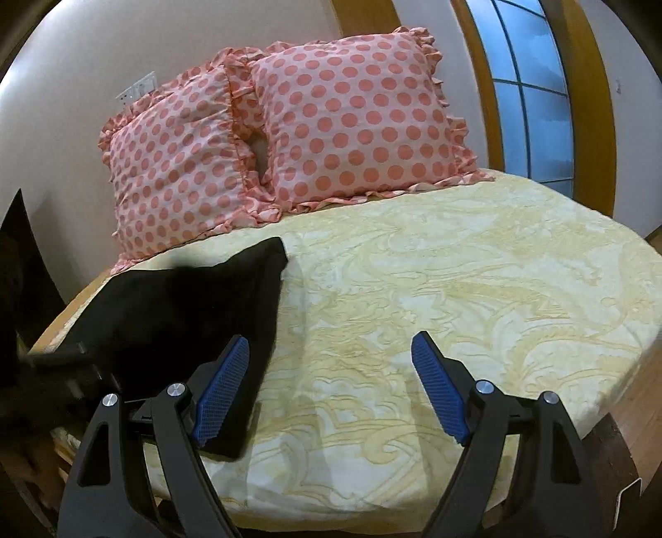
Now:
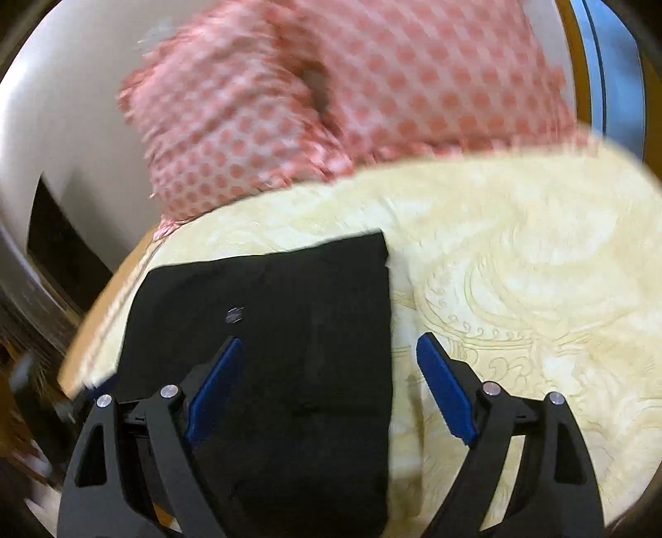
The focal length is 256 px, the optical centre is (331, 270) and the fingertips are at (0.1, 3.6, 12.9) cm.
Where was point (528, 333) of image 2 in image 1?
[387, 286]
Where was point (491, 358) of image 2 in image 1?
[355, 302]
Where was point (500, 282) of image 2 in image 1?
[370, 265]
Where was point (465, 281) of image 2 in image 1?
[343, 267]
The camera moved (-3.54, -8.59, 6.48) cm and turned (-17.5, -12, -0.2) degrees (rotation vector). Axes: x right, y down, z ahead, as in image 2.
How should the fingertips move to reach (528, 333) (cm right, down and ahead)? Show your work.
In image 1: (387, 286)
Lens distortion: too large to triangulate
Depth by eye ≈ 12.2 cm
Right of the camera ≈ 12.4 cm
Down from the camera ≈ 4.0 cm
Offset = (right, down, depth) - fingertips = (12.4, 4.0, 12.2) - (0.1, 3.6, 12.9) = (12.3, 0.4, -0.7) cm
Between the fingers? no
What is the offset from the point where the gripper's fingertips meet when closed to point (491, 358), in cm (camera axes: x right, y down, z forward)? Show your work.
In image 1: (355, 302)
Lens distortion: too large to triangulate
Depth by eye ≈ 12.4 cm
Right of the camera ≈ 9.5 cm
Down from the camera ≈ 5.2 cm
Offset = (right, down, depth) - fingertips = (9.5, 5.2, 12.4) - (0.1, 3.6, 12.9) = (9.4, 1.6, -0.5) cm
Between the fingers? no
